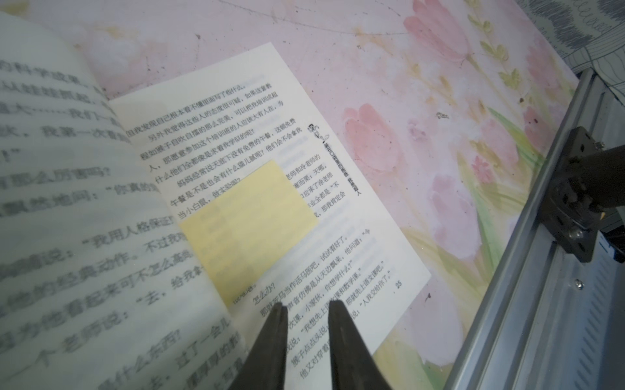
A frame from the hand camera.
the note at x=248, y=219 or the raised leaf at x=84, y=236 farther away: The note.
